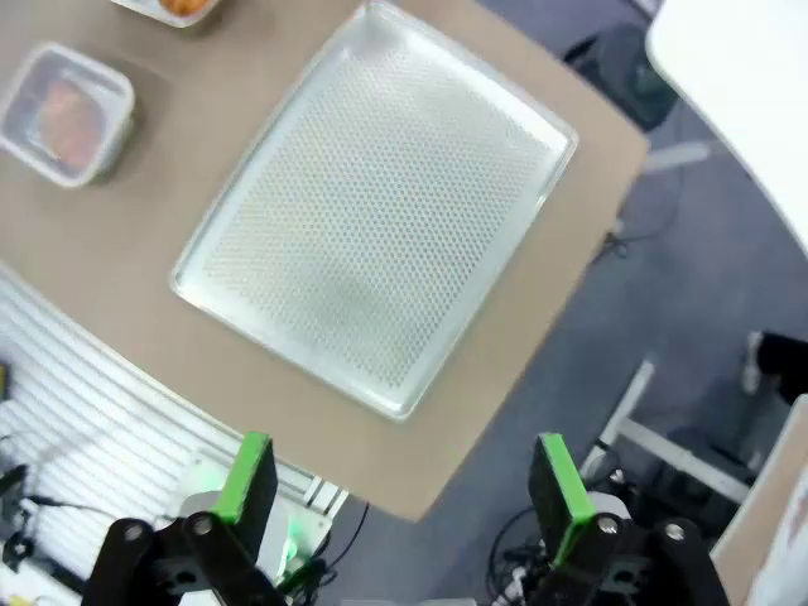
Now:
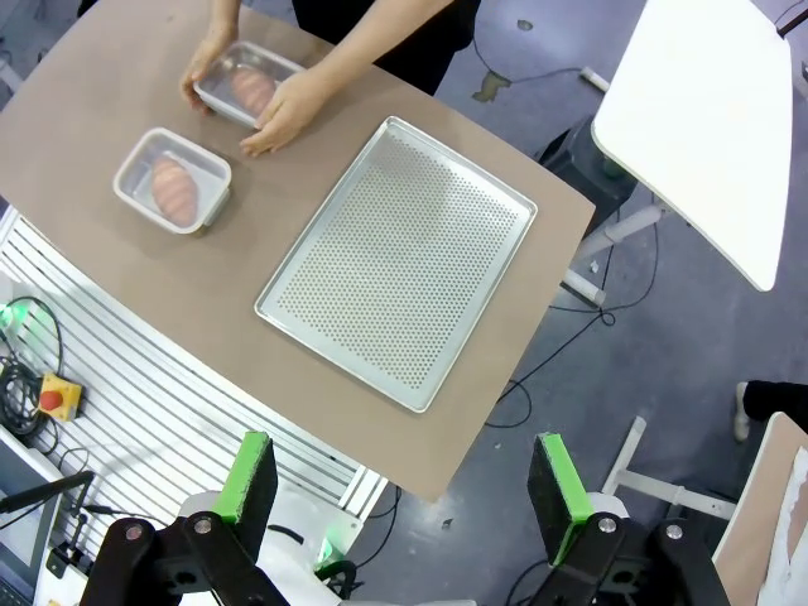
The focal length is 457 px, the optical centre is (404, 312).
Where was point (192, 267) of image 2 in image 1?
[95, 223]
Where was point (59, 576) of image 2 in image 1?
[16, 570]
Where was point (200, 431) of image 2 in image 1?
[135, 414]
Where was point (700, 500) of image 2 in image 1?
[708, 472]
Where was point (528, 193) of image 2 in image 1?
[565, 116]
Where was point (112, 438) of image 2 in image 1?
[44, 422]
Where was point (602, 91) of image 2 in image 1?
out of view
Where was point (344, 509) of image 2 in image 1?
[308, 505]
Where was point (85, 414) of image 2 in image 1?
[13, 396]
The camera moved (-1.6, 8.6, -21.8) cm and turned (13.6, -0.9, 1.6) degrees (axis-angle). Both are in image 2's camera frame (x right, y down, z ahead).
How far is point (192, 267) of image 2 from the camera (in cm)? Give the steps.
Match in image 1: (95, 223)
Lens distortion: too large to triangulate
Depth: about 67.7 cm
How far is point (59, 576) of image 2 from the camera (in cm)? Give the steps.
Match in image 1: (16, 570)
Lens distortion: too large to triangulate
Depth: about 63.0 cm
